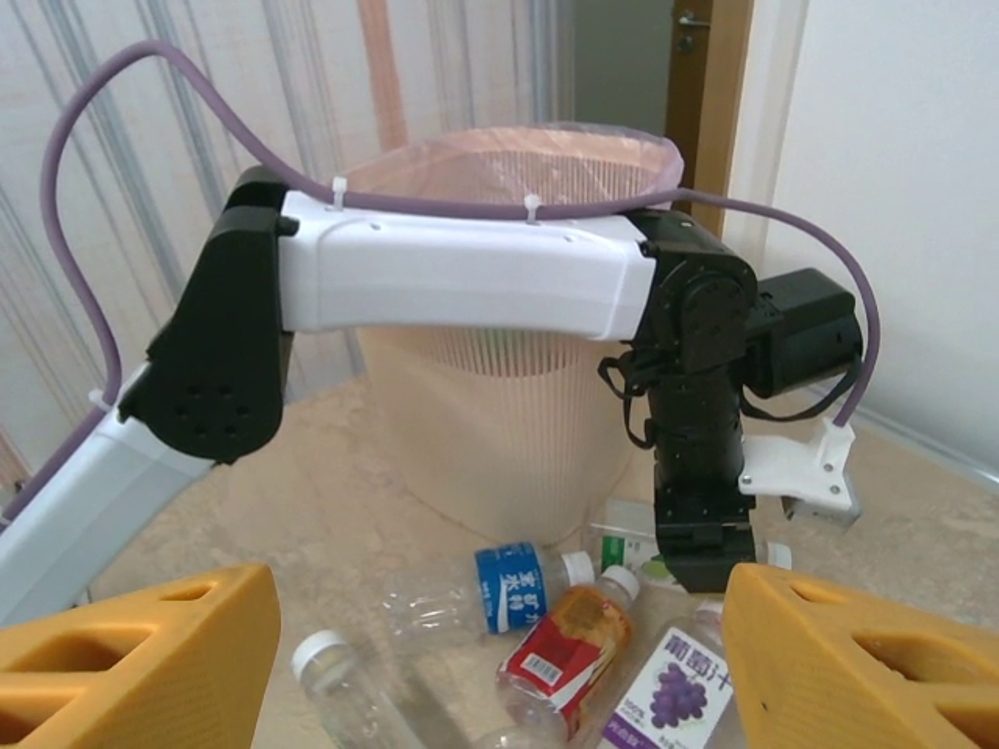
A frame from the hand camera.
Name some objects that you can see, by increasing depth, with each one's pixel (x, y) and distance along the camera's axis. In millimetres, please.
- clear plastic bottle: [547, 684]; 387 mm
- clear plastic bottle: [681, 695]; 392 mm
- plastic bottle orange label: [570, 649]; 408 mm
- clear plastic bottle: [353, 709]; 425 mm
- clear plastic bottle: [508, 587]; 450 mm
- plastic bottle blue label: [509, 576]; 454 mm
- white trash can: [509, 436]; 469 mm
- striped curtain: [333, 86]; 696 mm
- wooden door: [687, 100]; 2032 mm

